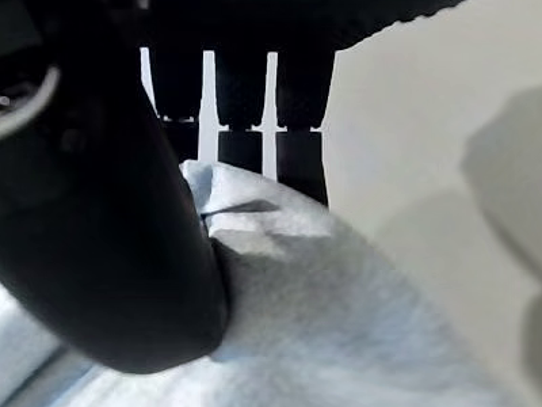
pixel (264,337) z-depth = 11 cm
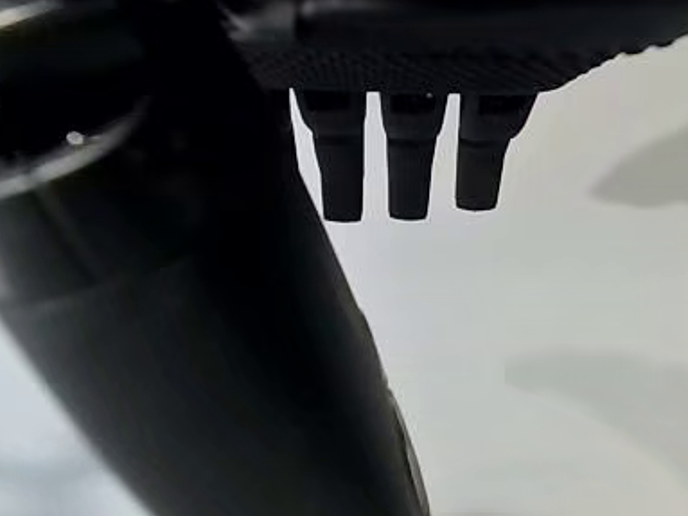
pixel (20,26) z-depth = 5 cm
